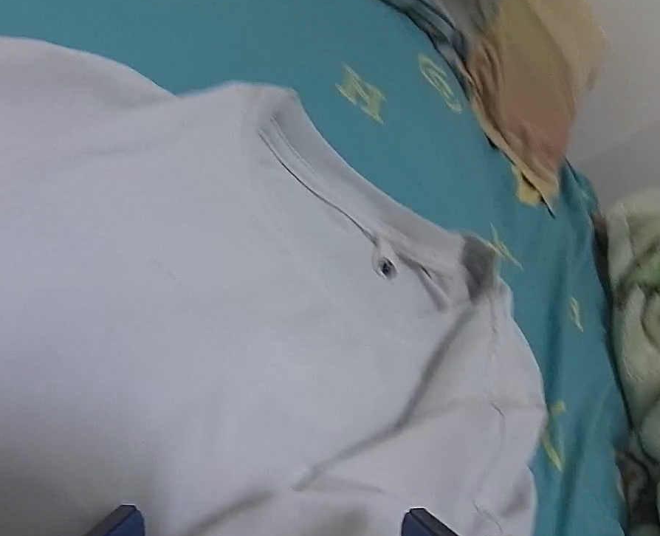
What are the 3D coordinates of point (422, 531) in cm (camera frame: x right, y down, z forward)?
(2.3, 6.1, 12.0)

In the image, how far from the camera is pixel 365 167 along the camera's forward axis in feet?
1.197

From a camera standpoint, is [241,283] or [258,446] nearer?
[258,446]

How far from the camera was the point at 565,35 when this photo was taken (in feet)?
2.502

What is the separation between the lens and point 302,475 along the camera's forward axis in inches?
7.81

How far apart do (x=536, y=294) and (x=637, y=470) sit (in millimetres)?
226

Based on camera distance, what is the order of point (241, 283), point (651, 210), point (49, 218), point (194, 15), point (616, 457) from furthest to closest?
point (651, 210), point (616, 457), point (194, 15), point (241, 283), point (49, 218)

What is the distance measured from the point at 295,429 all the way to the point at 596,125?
121.0 cm

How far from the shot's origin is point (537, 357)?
0.488 metres

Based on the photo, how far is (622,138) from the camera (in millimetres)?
1177

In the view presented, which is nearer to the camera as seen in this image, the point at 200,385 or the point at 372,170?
the point at 200,385

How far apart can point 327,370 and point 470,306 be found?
0.455 feet

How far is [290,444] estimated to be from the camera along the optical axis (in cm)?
20.2

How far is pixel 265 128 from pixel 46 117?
0.121 m

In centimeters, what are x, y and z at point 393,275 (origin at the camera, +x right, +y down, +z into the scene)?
(3.6, 0.4, 32.0)

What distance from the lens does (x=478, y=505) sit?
243 mm

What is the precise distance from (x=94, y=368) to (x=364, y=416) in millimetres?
124

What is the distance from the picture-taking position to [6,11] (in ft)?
0.729

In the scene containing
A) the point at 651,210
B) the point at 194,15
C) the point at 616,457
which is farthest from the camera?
the point at 651,210

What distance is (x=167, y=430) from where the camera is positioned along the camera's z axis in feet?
0.548

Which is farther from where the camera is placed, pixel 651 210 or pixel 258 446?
pixel 651 210

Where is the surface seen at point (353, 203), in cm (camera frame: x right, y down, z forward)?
(1.4, -3.8, 31.9)

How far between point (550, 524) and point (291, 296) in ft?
1.008
